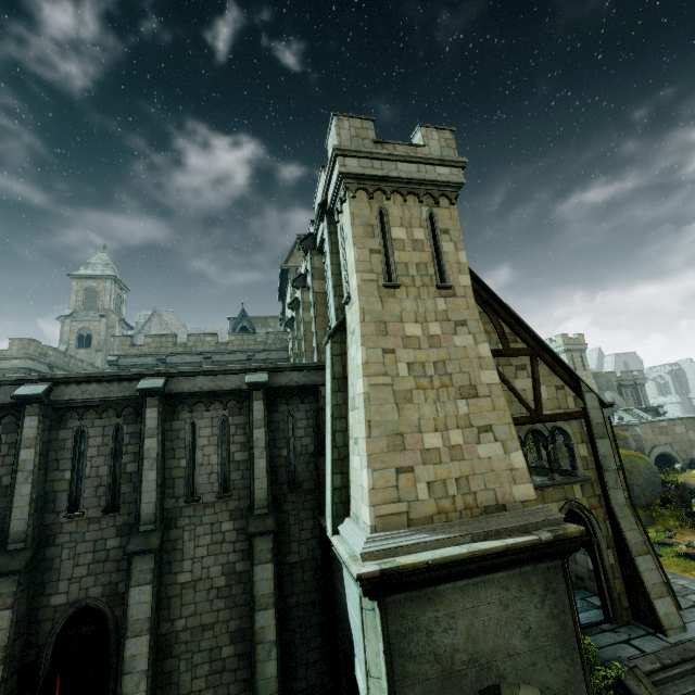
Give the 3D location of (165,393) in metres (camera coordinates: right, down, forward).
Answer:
(-5.95, 1.51, 11.37)

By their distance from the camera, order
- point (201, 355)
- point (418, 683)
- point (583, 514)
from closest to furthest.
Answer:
1. point (418, 683)
2. point (583, 514)
3. point (201, 355)

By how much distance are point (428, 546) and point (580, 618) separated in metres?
8.53

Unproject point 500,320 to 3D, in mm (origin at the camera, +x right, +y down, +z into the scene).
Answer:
(5608, -978, 12773)

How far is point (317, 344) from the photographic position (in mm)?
13016

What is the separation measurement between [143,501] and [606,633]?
14463mm

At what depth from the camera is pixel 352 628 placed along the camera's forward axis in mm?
8539

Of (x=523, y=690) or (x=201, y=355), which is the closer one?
(x=523, y=690)

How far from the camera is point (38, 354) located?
24.5 metres

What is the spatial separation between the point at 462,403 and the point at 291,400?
6.09 m

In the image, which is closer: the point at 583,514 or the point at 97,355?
the point at 583,514

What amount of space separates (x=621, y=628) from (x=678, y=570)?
9.40m

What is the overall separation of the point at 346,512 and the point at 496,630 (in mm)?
4015

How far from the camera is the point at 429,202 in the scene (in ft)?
34.8

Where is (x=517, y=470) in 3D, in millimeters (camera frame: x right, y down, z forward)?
(4245, 3079, 8680)

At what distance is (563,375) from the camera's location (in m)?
12.7

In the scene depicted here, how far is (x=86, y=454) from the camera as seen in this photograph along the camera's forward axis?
1066 centimetres

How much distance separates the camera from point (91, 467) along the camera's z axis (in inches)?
418

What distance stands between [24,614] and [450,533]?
11.2m

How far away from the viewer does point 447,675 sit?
6.76m

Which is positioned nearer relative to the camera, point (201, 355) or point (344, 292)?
point (344, 292)

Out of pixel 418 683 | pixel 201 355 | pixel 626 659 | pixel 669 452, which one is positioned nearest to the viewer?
pixel 418 683

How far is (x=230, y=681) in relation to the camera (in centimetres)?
980
